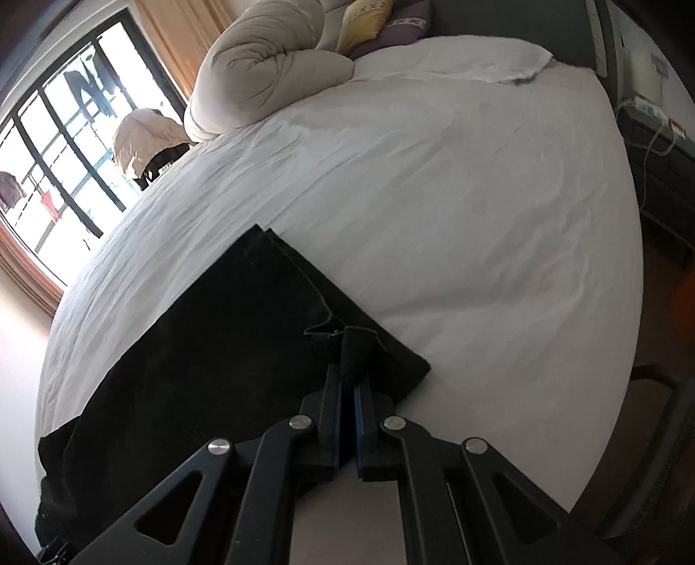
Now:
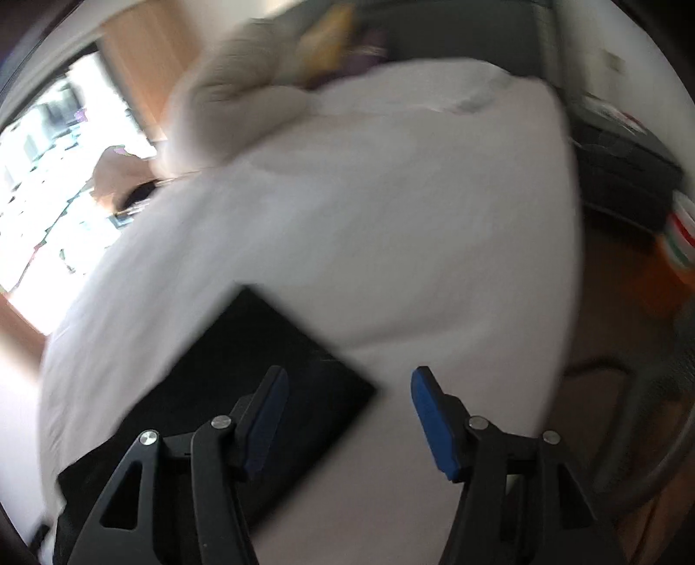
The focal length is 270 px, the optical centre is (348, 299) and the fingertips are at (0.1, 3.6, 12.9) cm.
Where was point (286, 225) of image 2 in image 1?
[322, 175]
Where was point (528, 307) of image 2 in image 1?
[611, 292]
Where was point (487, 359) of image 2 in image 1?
[571, 346]
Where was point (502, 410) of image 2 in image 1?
[586, 405]
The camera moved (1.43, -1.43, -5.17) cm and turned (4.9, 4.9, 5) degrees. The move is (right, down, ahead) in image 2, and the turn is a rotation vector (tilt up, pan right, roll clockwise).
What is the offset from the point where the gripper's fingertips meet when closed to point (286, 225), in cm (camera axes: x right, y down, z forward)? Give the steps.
Same point in image 1: (322, 175)
Lens distortion: too large to triangulate
Depth by eye ≈ 34.5 cm
Right of the camera ≈ -8.2 cm
Down from the camera ≈ -9.9 cm
Offset = (right, down, depth) - fingertips = (-8.2, -9.9, 34.5) - (0.1, 3.6, 12.9) = (-8.3, -13.5, 21.6) cm
Would closing now pinch that exact spot? no
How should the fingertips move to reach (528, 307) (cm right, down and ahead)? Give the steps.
Same point in image 1: (611, 292)
Lens distortion: too large to triangulate
Depth by eye ≈ 18.4 cm
Right of the camera ≈ 14.6 cm
Down from the camera ≈ 0.6 cm
Offset = (right, down, depth) - fingertips = (14.6, 0.6, 18.4) - (0.1, 3.6, 12.9) = (14.5, -3.0, 5.5) cm
Would closing now pinch that exact spot? no
